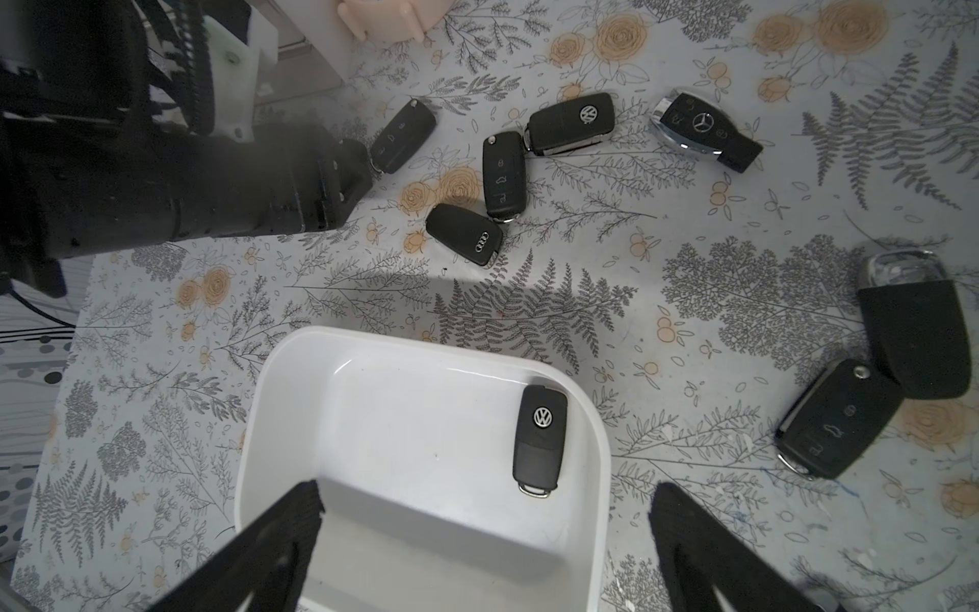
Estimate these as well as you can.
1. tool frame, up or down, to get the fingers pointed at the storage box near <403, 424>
down
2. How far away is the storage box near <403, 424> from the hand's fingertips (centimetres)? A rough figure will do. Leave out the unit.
20
